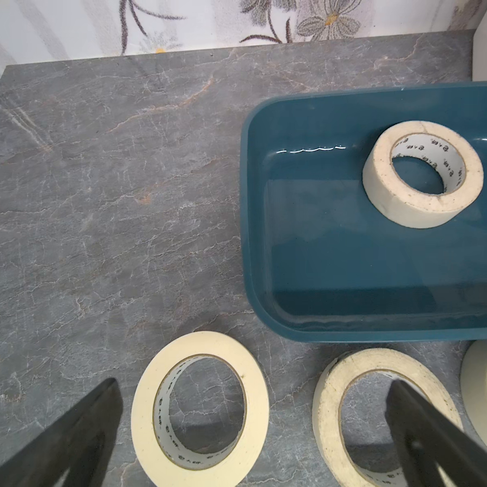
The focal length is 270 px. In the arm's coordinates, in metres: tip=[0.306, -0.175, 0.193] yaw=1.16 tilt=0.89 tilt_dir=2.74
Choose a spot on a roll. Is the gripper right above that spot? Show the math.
Roll: at (179, 467)
Spot straight below the gripper: (253, 380)
Error right in the image ≈ -0.058 m
Error up in the image ≈ -0.057 m
Image right, in the arm's axes = (cos(yaw), sin(yaw)) = (cos(1.16), sin(1.16)) = (0.399, 0.917)
Image up, in the arm's axes = (-sin(yaw), cos(yaw)) = (-0.917, 0.399)
Move = error right × image right + error up × image up = -0.058 × (0.399, 0.917) + (-0.057) × (-0.917, 0.399) = (0.029, -0.076) m
New position = tip + move = (0.306, -0.175) + (0.029, -0.076) = (0.335, -0.251) m
Length of the move = √(0.029² + (-0.076)²) = 0.081 m
Lined up (within 0.02 m)? 0.081 ≥ 0.02, so no
